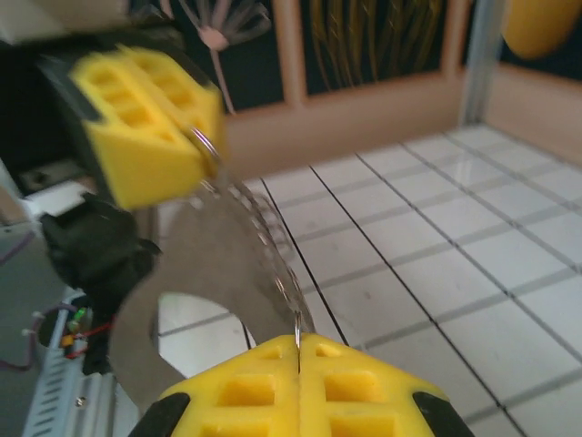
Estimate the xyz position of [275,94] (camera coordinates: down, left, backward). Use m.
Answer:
(-0.247, 0.030, -0.692)

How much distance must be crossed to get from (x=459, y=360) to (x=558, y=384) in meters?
0.083

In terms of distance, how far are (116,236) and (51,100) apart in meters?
0.257

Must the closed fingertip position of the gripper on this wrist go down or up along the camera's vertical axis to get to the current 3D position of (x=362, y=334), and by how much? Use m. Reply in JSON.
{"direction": "down", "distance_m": 0.088}

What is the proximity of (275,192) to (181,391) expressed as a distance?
591mm

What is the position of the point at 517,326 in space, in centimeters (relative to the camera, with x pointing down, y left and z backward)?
(11.0, -24.1, -37.7)

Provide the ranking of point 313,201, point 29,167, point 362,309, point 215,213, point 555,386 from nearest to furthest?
point 215,213, point 29,167, point 555,386, point 362,309, point 313,201

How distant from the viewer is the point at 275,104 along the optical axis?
70.2 centimetres

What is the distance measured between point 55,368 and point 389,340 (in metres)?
0.370

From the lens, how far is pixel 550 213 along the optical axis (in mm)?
517

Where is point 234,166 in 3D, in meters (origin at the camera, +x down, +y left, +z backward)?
(-0.116, 0.117, -0.742)

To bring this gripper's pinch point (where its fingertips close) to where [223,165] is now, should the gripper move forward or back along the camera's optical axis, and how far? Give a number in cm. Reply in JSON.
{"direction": "forward", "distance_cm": 3.1}

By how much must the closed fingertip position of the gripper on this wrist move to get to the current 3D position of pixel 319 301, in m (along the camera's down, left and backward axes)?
(0.061, -0.033, -0.340)

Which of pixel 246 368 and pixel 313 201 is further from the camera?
pixel 313 201

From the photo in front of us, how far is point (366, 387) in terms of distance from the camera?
0.071 metres

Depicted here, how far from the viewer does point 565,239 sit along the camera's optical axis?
47.1 cm

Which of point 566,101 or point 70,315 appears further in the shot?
point 566,101

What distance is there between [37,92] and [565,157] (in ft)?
2.605

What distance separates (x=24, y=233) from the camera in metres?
0.631

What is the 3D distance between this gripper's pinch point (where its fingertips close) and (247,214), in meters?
0.050

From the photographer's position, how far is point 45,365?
403mm

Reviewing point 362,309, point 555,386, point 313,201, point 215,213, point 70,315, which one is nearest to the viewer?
point 215,213

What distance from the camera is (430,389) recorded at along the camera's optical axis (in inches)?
2.50

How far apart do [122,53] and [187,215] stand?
7.4cm

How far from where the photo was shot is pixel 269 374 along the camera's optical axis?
7.0cm

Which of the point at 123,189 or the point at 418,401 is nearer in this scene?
the point at 418,401

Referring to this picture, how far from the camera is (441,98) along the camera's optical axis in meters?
0.804
